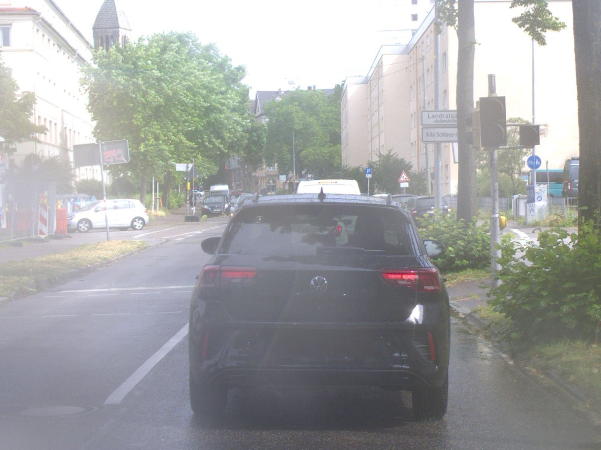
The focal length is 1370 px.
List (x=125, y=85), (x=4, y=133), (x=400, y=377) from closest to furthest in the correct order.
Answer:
(x=400, y=377), (x=4, y=133), (x=125, y=85)

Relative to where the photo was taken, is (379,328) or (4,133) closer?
(379,328)

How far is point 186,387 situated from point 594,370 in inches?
160

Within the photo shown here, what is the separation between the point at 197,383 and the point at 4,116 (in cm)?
4796

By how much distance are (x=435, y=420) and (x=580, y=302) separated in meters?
4.60

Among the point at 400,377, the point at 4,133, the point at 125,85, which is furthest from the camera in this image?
the point at 125,85

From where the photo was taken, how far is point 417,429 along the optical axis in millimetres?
8728

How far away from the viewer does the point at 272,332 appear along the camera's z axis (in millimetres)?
8709

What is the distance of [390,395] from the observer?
857 centimetres

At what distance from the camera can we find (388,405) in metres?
8.57

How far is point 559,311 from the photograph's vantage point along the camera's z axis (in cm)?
1291

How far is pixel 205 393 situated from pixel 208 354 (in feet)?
0.80

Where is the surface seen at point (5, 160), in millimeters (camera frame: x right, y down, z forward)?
(-11422, -2498, 53207)

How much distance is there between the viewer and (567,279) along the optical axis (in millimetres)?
13437

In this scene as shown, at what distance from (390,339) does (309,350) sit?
52 centimetres

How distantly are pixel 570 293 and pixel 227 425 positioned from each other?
5.21 meters

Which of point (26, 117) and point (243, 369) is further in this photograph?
point (26, 117)

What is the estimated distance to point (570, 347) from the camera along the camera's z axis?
12.6 metres

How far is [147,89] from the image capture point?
260 feet

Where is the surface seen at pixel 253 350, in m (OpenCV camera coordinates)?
(-0.30, 0.79, 8.69)

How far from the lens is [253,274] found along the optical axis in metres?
8.68

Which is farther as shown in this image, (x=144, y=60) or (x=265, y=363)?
(x=144, y=60)

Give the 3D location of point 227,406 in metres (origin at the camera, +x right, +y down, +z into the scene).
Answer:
(-0.46, 1.15, 8.73)
